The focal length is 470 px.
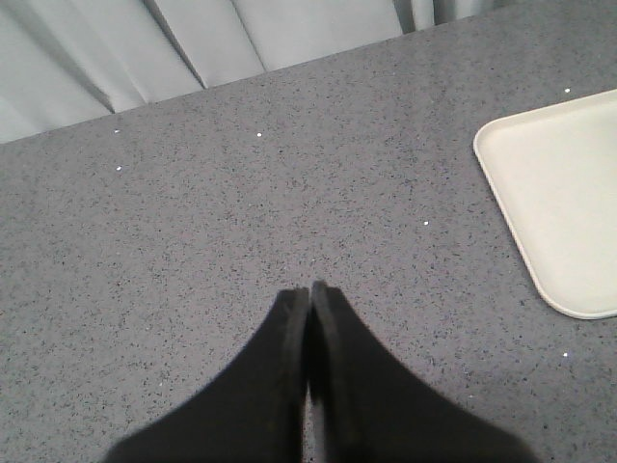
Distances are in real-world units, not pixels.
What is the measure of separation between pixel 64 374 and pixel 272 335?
0.44 meters

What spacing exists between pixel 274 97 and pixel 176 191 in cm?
17.6

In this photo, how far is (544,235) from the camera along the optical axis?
409 mm

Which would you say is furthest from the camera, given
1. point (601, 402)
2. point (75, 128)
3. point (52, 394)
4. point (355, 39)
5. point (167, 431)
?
point (75, 128)

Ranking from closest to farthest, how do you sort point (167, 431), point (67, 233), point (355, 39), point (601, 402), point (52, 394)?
point (167, 431) → point (601, 402) → point (52, 394) → point (67, 233) → point (355, 39)

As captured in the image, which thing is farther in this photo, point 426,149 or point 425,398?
point 426,149

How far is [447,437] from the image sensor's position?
0.198ft

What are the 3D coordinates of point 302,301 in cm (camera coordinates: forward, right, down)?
(11.0, -0.2, 2.1)

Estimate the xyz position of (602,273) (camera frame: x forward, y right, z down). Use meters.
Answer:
(0.378, 0.232, 0.050)

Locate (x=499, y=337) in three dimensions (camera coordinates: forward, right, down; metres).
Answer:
(0.370, 0.148, 0.099)

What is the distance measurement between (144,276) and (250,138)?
20.5cm

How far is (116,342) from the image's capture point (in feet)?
1.49

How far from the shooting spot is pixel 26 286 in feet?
1.73

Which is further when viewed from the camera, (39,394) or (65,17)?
(65,17)

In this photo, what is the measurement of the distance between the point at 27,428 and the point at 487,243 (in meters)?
0.44

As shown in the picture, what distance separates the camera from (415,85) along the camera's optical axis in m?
0.56

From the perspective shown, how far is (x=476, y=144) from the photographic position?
1.543ft

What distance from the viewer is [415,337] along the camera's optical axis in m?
0.39

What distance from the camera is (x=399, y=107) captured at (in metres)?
0.55

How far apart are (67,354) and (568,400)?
434 mm

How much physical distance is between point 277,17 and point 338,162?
21.7 centimetres

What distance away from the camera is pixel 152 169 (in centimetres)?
59.1

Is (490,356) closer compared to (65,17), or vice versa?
(490,356)
